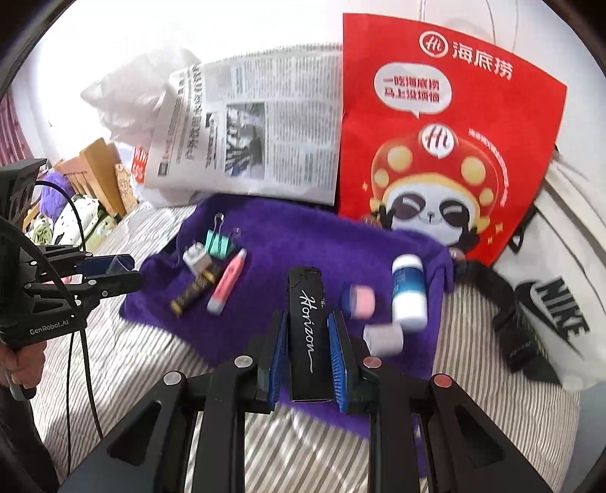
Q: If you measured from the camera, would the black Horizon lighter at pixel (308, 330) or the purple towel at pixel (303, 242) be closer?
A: The black Horizon lighter.
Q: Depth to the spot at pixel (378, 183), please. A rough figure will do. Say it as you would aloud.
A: Twenty-four centimetres.
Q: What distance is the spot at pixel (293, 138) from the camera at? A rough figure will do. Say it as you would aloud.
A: Twenty-five centimetres.
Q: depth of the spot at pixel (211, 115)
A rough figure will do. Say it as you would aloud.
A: Twenty-six centimetres.
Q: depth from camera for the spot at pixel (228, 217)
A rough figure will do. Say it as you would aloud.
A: Thirty-three centimetres.
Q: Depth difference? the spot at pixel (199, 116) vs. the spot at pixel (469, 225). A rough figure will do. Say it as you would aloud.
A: Four centimetres.
